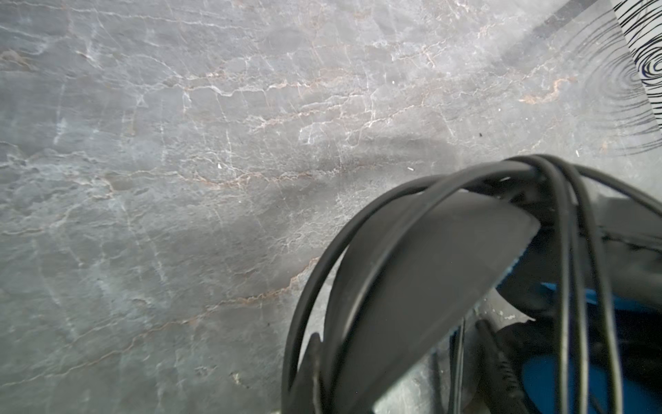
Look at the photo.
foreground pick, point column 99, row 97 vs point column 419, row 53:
point column 99, row 97
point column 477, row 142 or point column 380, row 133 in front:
point column 380, row 133
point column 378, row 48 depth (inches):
7.7
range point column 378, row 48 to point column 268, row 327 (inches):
8.4
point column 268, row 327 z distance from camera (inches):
4.8
